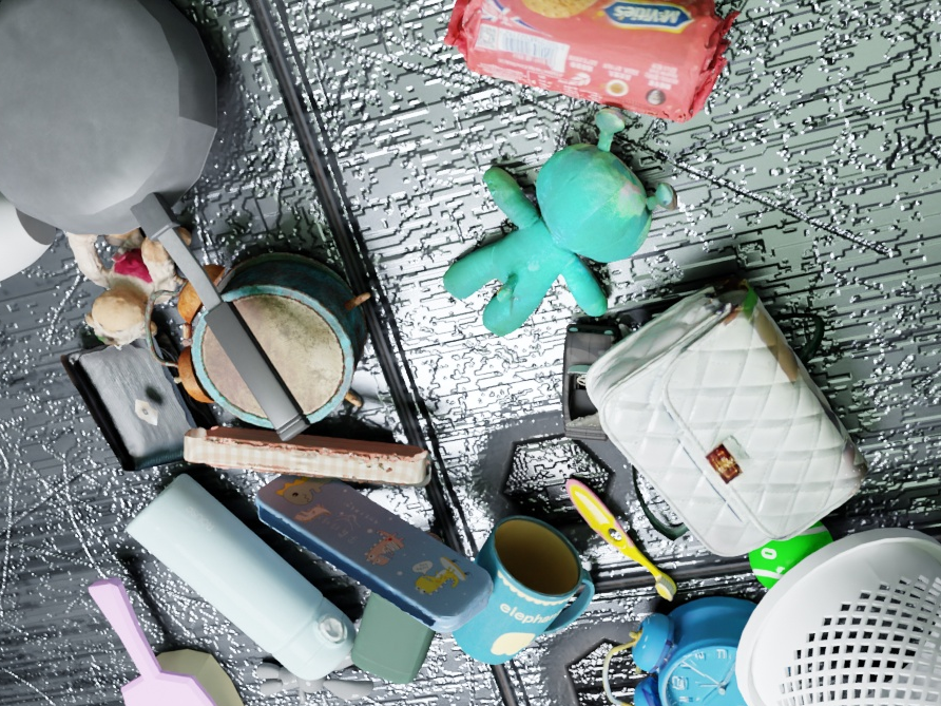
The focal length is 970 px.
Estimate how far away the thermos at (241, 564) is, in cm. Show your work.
Edges: (153, 500), (343, 667)
Actual size across the line of sight ≈ 21.5 cm
Size in pixels = √((343 - 153)² + (667 - 500)²) = 253 px
Depth = focal length · actual size / size in pixels = 970 · 21.5 / 253 = 82.4 cm
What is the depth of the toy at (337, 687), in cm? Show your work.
Edges: (255, 673), (369, 694)
Actual size across the line of sight ≈ 10.5 cm
Size in pixels = √((369 - 255)² + (694 - 673)²) = 116 px
Depth = focal length · actual size / size in pixels = 970 · 10.5 / 116 = 87.8 cm
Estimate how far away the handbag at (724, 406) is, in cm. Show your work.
Edges: (655, 317), (799, 534)
Actual size across the line of sight ≈ 18.3 cm
Size in pixels = √((799 - 655)² + (534 - 317)²) = 260 px
Depth = focal length · actual size / size in pixels = 970 · 18.3 / 260 = 68.3 cm
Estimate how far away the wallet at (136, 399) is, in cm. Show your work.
Edges: (105, 345), (173, 462)
Actual size across the line of sight ≈ 11.0 cm
Size in pixels = √((173 - 105)² + (462 - 345)²) = 135 px
Depth = focal length · actual size / size in pixels = 970 · 11.0 / 135 = 79.0 cm
